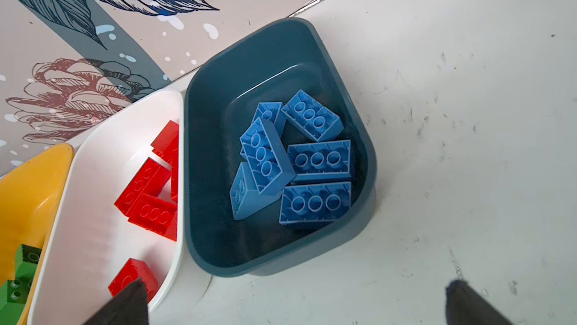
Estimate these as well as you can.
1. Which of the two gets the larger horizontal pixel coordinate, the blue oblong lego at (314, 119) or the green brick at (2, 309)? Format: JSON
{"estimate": "the blue oblong lego"}
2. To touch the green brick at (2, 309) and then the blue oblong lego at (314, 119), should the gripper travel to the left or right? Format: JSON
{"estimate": "right"}
